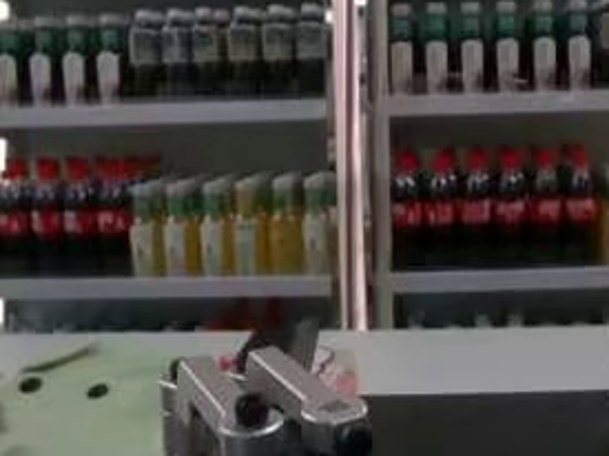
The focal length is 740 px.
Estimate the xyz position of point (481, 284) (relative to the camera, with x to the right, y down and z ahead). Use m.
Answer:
(0.354, 0.114, 1.441)

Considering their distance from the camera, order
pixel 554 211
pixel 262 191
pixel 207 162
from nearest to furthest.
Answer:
pixel 554 211, pixel 262 191, pixel 207 162

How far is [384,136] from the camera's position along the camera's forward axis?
59.09 inches

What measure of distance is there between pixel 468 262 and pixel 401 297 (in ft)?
0.863

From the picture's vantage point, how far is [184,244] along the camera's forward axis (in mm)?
1588

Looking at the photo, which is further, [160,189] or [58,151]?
[58,151]

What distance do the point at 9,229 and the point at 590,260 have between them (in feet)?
3.938

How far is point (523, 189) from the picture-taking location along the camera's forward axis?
1.446m

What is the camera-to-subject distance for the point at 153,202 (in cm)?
161.0

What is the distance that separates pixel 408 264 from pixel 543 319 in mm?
369

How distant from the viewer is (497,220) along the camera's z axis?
144.9 cm

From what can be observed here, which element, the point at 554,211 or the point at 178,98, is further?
the point at 178,98

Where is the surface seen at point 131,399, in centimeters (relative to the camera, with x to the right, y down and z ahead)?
(-10.4, 10.7, 50.1)

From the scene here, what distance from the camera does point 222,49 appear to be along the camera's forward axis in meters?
1.573

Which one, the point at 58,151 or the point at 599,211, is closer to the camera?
the point at 599,211

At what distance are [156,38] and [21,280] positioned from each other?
56.3 centimetres

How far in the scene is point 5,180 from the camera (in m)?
1.706

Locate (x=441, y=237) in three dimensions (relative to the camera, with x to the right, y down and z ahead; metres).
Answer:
(0.282, 0.021, 1.487)

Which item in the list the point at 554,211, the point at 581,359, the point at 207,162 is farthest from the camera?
the point at 207,162

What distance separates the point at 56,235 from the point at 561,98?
1075mm

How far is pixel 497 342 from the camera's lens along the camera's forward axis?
707mm

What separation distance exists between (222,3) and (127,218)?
0.593 meters

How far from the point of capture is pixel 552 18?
1.416 metres
